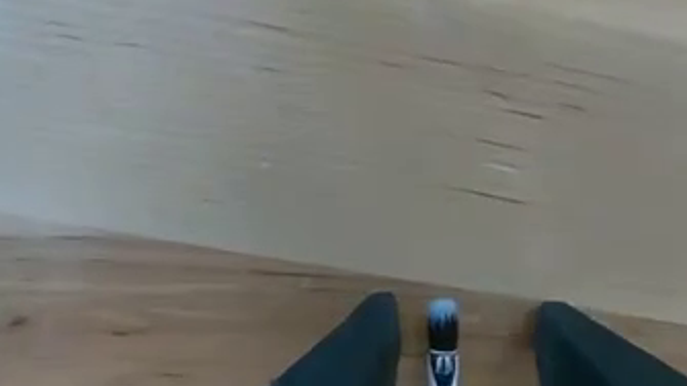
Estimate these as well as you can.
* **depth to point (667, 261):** 97 mm
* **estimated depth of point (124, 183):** 102 mm
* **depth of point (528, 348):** 103 mm
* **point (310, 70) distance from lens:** 95 mm
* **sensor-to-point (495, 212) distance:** 98 mm
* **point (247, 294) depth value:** 106 mm
